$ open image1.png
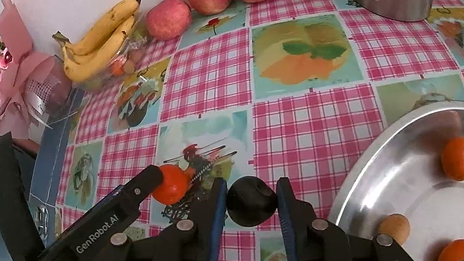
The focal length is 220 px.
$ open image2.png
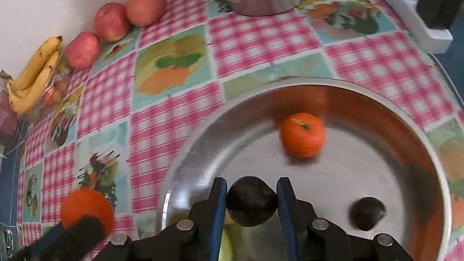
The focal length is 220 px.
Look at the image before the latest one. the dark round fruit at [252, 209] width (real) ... 3 cm
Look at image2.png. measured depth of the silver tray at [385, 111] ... 15 cm
